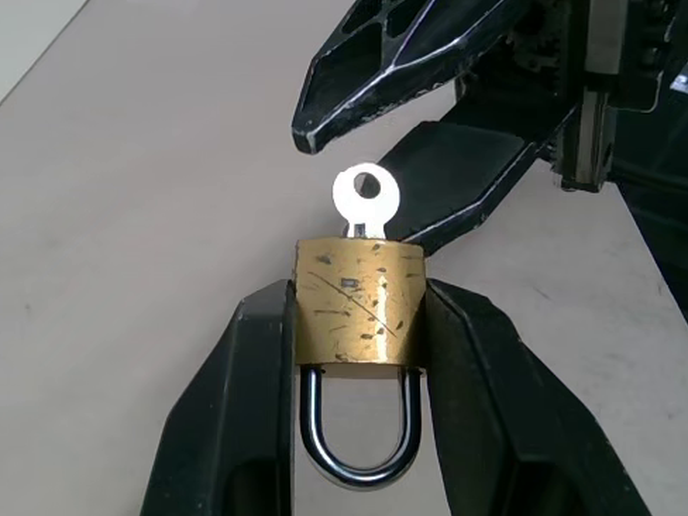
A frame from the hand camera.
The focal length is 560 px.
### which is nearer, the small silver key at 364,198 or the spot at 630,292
In this photo, of the small silver key at 364,198 and the spot at 630,292, the one closer to the camera is the small silver key at 364,198.

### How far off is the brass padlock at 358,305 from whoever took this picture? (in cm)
The brass padlock at 358,305 lies at roughly 10 cm from the camera.

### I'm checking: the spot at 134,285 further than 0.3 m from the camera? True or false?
false

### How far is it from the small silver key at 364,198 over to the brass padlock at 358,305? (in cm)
The distance from the small silver key at 364,198 to the brass padlock at 358,305 is 3 cm.

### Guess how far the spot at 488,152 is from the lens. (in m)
The spot at 488,152 is at a depth of 0.12 m.

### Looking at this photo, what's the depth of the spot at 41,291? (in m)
The estimated depth of the spot at 41,291 from the camera is 0.23 m.

